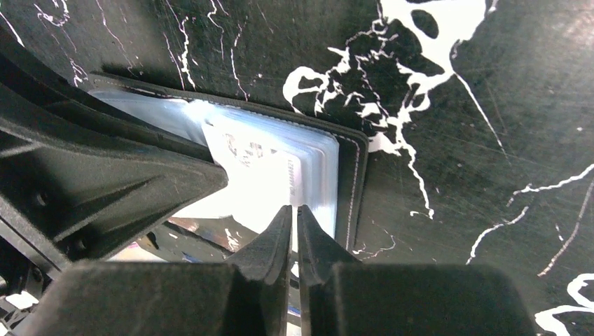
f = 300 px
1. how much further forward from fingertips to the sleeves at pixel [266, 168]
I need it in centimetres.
1.2
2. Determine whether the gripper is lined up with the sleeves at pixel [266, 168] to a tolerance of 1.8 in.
yes
